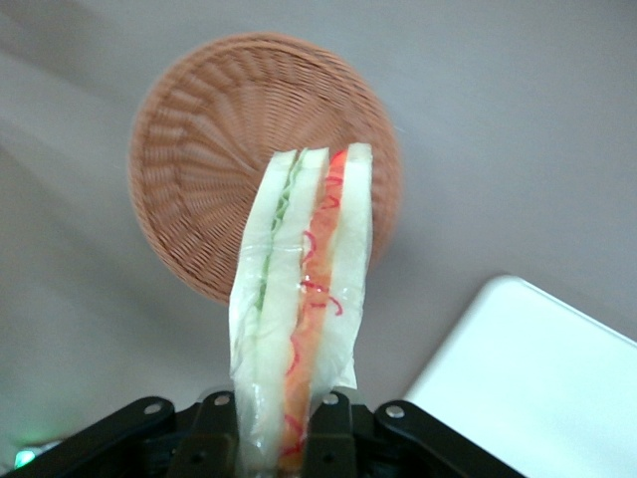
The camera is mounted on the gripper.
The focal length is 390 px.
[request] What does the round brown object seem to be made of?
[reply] Woven wicker
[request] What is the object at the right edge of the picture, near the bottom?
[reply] It is a flat white object with a rounded corner.
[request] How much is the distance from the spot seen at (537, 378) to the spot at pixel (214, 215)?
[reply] approx. 0.457 m
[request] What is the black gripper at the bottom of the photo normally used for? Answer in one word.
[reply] Grasping
